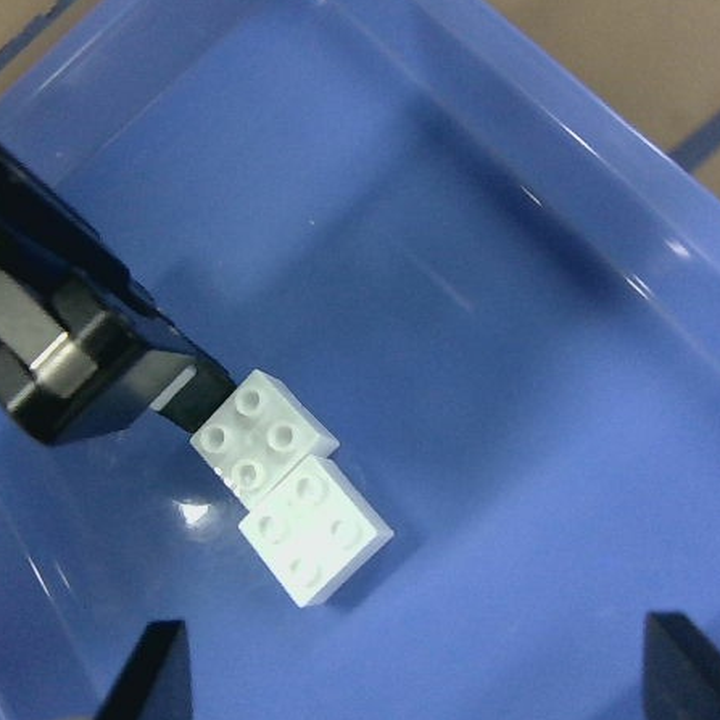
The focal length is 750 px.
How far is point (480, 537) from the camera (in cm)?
22.5
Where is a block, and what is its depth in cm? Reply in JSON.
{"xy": [311, 529], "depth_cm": 22.0}
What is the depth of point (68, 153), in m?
0.298
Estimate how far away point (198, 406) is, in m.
0.231
